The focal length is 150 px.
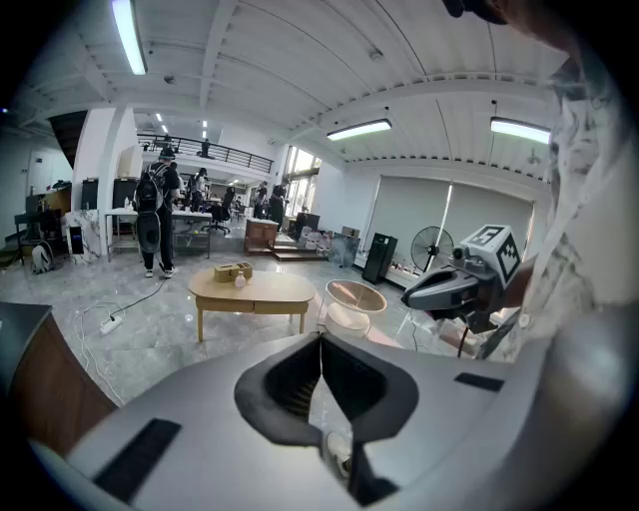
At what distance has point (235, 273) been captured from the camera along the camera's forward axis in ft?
3.815

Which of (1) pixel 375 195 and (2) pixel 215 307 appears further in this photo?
(1) pixel 375 195

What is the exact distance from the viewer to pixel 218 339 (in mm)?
1065

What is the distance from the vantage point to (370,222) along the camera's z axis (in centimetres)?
402.7

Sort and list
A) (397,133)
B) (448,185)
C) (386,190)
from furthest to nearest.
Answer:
(386,190) → (448,185) → (397,133)

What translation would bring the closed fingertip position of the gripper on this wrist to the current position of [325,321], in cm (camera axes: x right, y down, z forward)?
(5.7, 67.8, 148.0)

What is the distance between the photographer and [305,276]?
2832mm

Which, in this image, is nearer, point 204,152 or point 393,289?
point 393,289

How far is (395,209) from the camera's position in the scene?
3.504m

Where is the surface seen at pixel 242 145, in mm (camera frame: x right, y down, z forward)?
(-4634, -6614, 7137)

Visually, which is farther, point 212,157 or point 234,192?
point 212,157

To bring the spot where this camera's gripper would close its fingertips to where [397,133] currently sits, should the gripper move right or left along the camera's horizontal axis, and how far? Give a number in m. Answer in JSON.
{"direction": "right", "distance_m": 1.433}

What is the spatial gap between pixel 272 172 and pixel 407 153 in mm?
8261

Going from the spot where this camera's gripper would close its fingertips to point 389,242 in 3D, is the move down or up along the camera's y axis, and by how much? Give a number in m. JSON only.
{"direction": "up", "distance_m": 0.350}

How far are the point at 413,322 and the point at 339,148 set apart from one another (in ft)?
14.056

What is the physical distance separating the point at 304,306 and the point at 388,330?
1292 mm

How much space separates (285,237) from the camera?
459.3 centimetres

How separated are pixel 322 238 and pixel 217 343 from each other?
3575 mm

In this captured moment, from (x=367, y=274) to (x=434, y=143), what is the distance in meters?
3.022

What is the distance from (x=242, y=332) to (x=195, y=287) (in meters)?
0.618

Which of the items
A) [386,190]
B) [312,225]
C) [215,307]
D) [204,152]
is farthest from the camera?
[204,152]

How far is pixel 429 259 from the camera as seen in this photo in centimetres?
236.0

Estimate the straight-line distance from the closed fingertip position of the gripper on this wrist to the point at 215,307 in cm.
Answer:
114.6

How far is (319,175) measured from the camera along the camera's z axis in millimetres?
5334

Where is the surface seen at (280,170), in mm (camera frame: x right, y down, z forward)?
(-2307, -4968, 7809)

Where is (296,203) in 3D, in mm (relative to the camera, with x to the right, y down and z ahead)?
(-1186, -2618, 7094)

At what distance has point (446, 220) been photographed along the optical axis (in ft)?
8.647
